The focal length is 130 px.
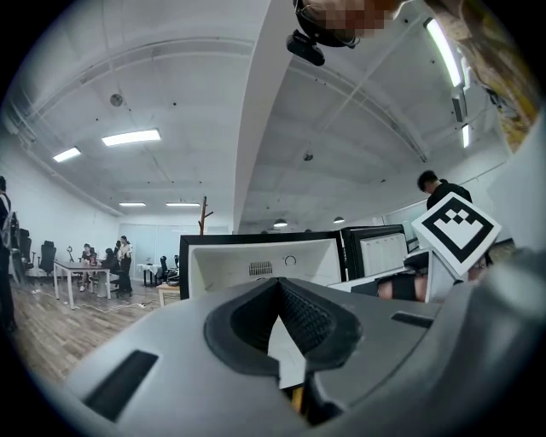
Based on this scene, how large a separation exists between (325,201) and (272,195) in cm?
259.5

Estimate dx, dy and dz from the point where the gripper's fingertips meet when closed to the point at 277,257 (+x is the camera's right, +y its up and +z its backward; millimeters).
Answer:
(4, -104, -376)

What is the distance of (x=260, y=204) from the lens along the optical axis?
5237 millimetres

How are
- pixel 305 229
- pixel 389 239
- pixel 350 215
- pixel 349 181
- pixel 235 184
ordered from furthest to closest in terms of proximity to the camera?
pixel 305 229 > pixel 350 215 > pixel 349 181 > pixel 235 184 > pixel 389 239

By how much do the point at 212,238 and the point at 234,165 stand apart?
362.1cm

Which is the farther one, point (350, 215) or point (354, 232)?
point (350, 215)

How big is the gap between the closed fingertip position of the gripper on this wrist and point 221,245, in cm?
19.8

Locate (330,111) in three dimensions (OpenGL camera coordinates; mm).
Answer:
(1051, 1992, -1907)

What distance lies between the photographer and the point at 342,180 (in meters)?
4.256

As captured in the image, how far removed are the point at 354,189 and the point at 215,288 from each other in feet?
19.420

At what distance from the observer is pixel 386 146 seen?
260.6 centimetres

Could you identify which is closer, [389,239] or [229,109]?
[389,239]

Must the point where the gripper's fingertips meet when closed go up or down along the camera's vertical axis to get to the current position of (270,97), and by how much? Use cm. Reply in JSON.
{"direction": "up", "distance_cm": 85.6}

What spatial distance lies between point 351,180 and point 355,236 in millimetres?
5011

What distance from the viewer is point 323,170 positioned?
3.737 meters

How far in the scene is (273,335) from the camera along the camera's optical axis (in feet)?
1.268

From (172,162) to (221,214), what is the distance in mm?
2780

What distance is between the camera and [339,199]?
5.557 m

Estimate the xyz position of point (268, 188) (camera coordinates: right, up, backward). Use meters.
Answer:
(-0.229, 1.025, -4.502)

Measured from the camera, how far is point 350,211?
6.020 m

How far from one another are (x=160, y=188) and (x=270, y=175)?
159.83 inches

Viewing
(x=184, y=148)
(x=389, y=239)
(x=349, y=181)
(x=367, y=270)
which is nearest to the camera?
(x=367, y=270)

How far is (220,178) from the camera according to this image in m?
3.950

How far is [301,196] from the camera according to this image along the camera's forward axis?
17.096 feet

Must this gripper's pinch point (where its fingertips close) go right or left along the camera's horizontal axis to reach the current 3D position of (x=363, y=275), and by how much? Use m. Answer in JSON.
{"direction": "right", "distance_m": 0.219}

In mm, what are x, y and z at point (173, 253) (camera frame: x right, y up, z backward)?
(-3744, -1342, -3957)

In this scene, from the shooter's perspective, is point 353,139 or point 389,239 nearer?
point 389,239
